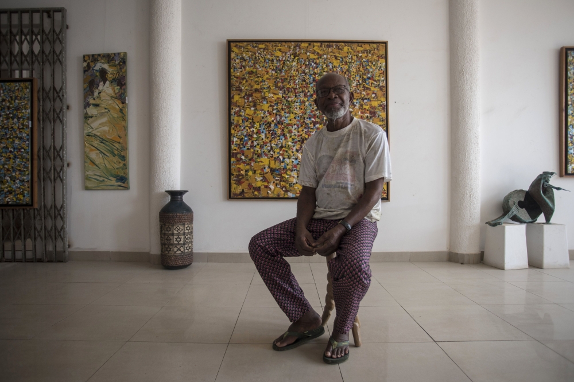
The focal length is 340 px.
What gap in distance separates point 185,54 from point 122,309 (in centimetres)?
285

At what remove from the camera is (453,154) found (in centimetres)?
389

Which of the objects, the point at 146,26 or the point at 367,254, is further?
the point at 146,26

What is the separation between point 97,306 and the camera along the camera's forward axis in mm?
2477

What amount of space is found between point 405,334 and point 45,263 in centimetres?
396

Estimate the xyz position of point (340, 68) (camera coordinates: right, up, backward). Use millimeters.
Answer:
(604, 1395, -3887)

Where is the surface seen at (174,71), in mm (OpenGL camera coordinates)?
(-1273, 1344, -3854)

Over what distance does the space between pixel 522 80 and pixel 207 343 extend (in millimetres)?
4340

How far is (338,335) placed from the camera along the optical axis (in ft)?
5.67

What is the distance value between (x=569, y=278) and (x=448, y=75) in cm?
240

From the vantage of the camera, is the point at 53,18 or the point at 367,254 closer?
the point at 367,254

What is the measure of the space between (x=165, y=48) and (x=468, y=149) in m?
3.57

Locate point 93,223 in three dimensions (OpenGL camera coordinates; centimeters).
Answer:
(-228, -38, -402)

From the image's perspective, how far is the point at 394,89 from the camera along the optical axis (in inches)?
155

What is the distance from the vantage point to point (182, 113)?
3.95 m

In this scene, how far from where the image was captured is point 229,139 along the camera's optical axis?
12.8 feet

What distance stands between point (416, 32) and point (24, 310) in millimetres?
4526

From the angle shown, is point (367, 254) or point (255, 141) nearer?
point (367, 254)

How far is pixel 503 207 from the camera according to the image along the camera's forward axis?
3.83 m

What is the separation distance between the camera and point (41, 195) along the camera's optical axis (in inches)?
157

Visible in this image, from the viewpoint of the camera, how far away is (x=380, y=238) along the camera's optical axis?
396cm
